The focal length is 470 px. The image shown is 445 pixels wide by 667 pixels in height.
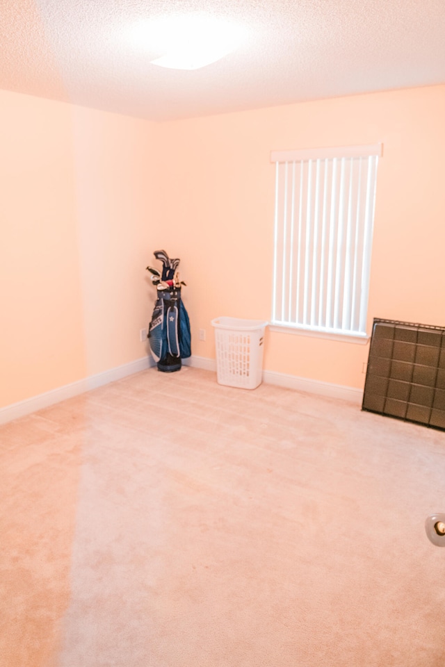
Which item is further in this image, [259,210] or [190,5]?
[259,210]

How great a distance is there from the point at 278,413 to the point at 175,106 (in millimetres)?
2500

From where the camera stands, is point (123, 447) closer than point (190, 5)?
No

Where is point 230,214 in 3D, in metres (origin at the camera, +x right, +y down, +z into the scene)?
(0.07, -1.05, 4.12)

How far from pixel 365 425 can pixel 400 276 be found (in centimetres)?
111

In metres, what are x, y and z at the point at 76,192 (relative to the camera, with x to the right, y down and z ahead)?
(-1.16, -1.12, 3.72)

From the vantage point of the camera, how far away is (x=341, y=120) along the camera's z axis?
3.42 m

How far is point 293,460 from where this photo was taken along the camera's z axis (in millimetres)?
2867

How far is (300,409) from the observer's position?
362 centimetres

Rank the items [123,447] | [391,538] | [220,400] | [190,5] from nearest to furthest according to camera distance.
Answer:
[190,5], [391,538], [123,447], [220,400]

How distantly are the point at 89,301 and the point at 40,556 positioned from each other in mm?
2301

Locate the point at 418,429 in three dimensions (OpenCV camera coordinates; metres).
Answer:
(1.38, 0.67, 3.28)

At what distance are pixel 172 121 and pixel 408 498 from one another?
3.62 m

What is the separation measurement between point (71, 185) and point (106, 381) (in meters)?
1.68

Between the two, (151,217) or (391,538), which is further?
(151,217)

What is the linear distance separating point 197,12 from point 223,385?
2.85 m

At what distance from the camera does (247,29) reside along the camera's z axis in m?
2.09

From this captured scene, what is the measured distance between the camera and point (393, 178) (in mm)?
3303

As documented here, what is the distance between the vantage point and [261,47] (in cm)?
231

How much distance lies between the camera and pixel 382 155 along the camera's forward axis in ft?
10.8

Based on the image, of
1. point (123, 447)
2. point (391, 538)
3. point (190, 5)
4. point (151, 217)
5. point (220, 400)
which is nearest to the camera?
point (190, 5)

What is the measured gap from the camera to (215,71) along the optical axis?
2.70 meters

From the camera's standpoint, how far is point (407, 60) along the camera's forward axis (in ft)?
8.21
